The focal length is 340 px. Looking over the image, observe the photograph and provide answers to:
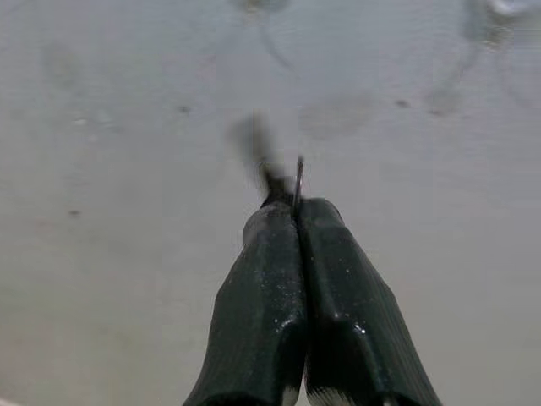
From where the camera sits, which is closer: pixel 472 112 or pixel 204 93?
pixel 472 112

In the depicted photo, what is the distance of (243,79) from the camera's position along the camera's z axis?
0.385 meters

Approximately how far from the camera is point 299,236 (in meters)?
0.079

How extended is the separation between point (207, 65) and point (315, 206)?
351 mm

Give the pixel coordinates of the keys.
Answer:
[282, 179]

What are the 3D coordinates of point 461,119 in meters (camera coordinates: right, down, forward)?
(0.192, -0.080, 0.341)

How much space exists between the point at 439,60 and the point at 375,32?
2.61 inches

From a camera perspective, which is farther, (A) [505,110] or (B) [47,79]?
(B) [47,79]

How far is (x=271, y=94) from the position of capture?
1.254 ft

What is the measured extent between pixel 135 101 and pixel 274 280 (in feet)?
1.419

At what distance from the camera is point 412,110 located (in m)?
0.351

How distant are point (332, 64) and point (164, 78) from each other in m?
0.200

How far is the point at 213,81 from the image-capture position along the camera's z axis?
396 millimetres

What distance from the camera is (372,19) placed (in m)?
0.330

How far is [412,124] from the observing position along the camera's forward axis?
35.6cm

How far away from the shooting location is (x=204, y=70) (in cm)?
39.4

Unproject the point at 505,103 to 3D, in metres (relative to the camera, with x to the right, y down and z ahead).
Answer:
(0.225, -0.092, 0.326)

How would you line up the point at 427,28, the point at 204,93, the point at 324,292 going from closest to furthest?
1. the point at 324,292
2. the point at 427,28
3. the point at 204,93
